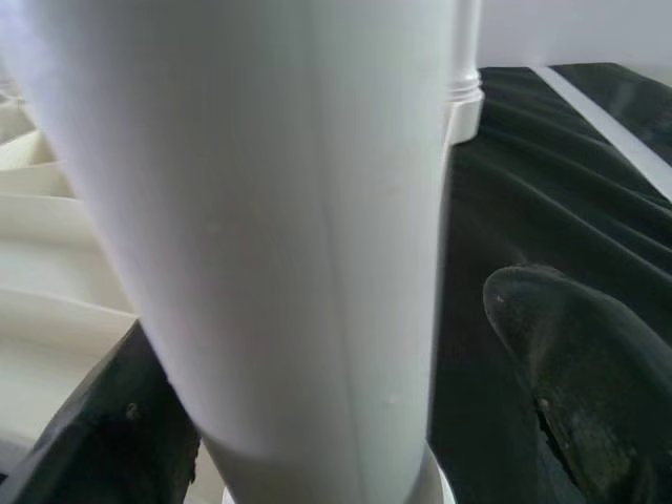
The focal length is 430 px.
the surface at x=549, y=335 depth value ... 7 centimetres
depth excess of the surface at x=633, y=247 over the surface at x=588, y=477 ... 21 centimetres
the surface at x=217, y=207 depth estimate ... 5 centimetres
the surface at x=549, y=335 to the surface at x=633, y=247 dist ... 26 centimetres
